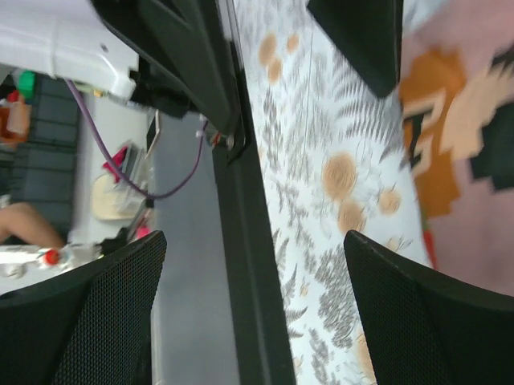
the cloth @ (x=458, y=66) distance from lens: 17.6 centimeters
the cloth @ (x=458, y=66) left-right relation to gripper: right
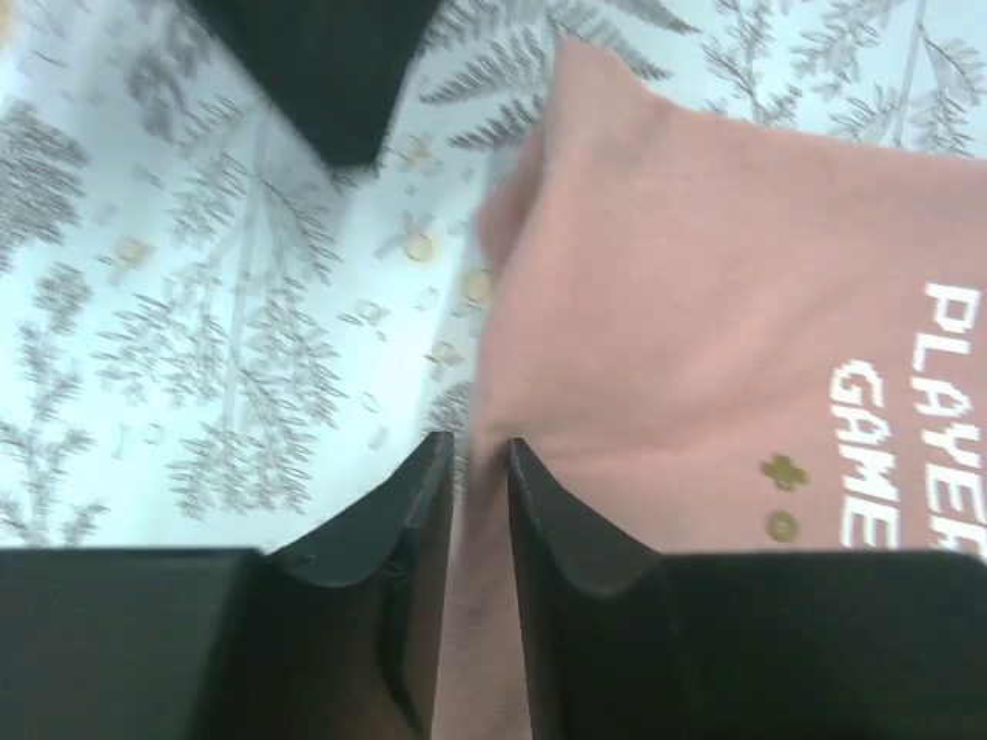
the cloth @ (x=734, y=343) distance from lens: 15.9 centimeters
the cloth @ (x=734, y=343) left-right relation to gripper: right
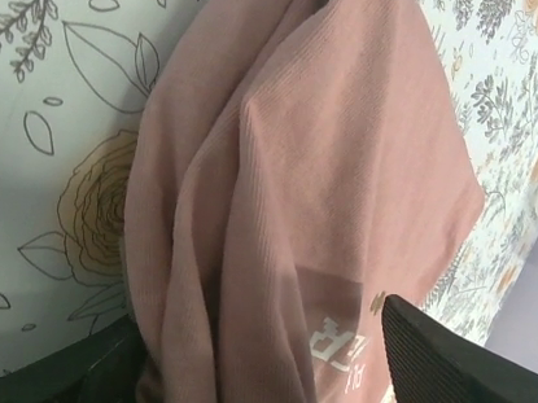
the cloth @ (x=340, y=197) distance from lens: 14.2 centimeters
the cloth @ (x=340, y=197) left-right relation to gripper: right
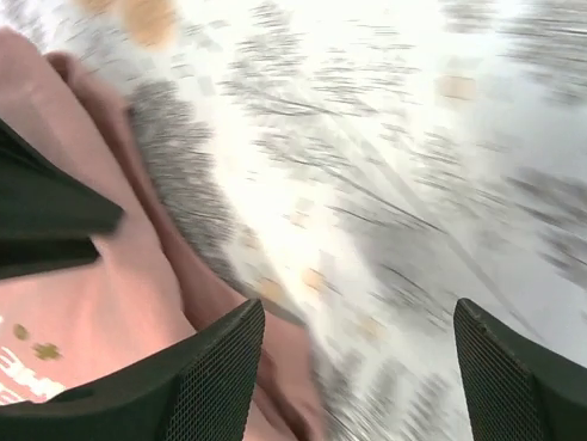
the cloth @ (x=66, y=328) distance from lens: 21.1 centimeters
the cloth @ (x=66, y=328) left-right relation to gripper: left
